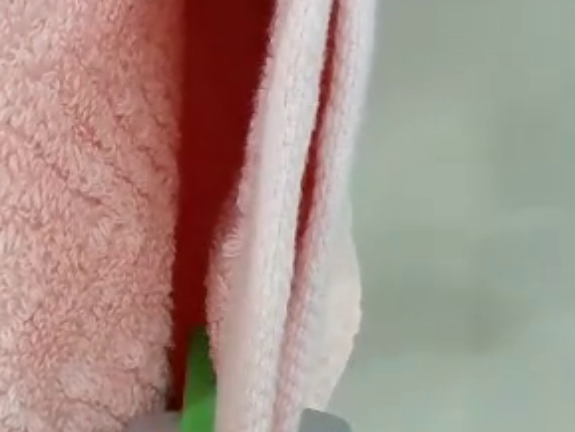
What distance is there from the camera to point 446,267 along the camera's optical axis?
0.52 m

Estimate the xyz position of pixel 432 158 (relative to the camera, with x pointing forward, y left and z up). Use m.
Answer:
(0.498, -0.102, 0.040)

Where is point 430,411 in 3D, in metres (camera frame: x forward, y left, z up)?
(0.547, -0.113, -0.153)

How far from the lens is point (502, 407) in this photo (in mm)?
540

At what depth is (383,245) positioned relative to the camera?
1.701 ft

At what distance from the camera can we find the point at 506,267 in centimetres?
51.2

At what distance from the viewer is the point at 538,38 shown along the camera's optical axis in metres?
0.47

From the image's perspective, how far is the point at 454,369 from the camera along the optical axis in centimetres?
53.6

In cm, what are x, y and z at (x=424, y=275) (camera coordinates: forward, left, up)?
(52.0, -10.0, -4.4)

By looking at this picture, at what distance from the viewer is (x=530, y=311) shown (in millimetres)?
518

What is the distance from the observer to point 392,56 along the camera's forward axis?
1.587 feet

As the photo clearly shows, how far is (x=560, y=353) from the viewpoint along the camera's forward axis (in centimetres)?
52.3
